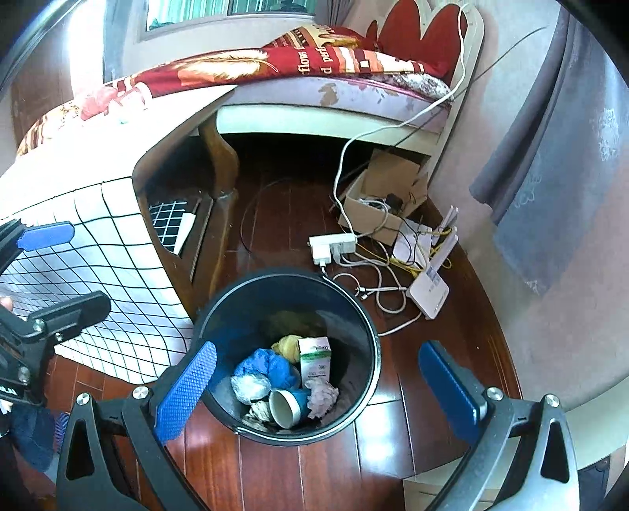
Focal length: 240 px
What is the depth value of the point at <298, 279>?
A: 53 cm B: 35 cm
B
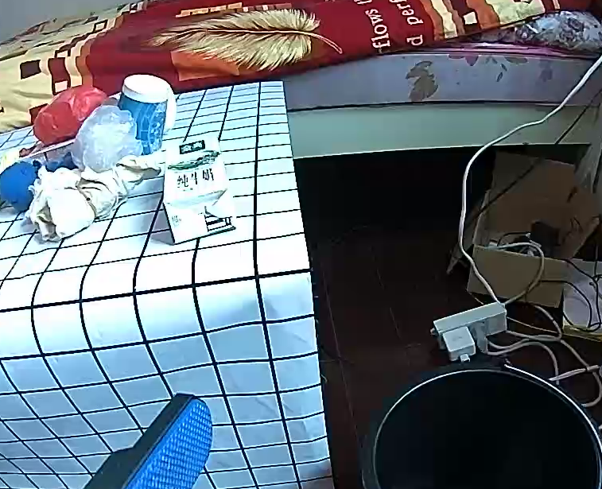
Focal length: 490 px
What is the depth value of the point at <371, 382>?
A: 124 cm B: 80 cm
B
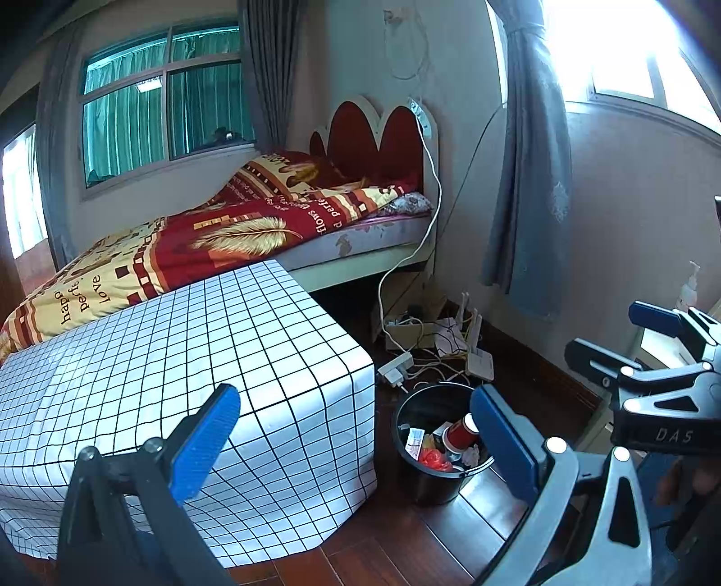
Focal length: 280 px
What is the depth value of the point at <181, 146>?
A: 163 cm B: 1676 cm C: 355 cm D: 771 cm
A
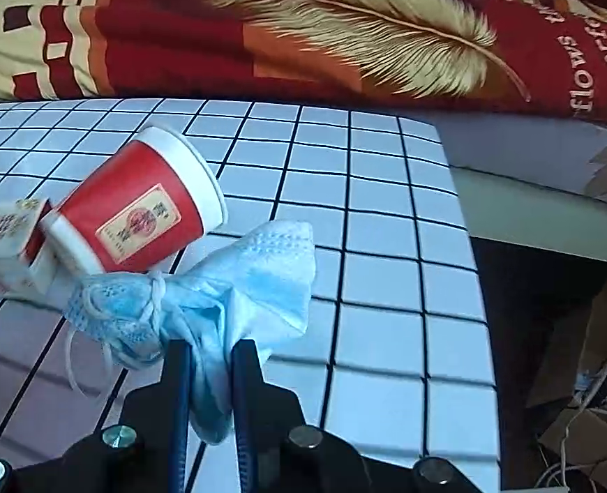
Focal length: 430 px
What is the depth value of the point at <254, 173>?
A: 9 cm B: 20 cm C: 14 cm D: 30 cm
D
